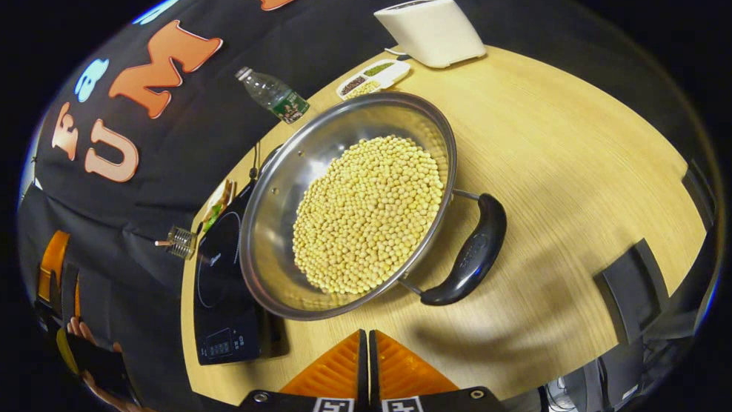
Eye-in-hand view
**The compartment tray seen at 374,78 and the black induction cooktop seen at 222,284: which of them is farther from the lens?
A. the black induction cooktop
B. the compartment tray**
B. the compartment tray

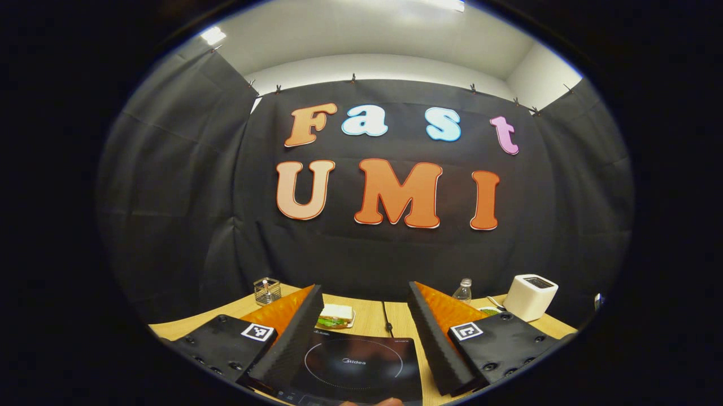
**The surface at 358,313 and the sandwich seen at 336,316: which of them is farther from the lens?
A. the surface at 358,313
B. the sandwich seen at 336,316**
A. the surface at 358,313

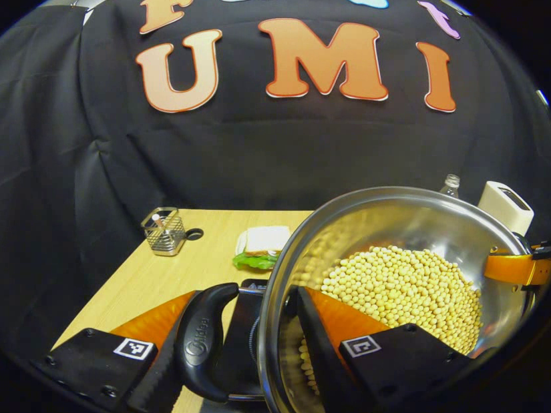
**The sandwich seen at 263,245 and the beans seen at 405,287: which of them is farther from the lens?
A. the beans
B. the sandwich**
B. the sandwich

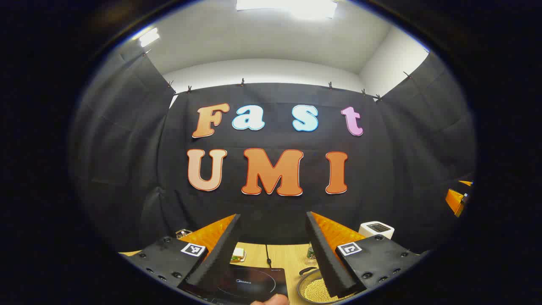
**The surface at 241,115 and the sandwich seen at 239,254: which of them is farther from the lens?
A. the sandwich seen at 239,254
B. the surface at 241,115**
B. the surface at 241,115

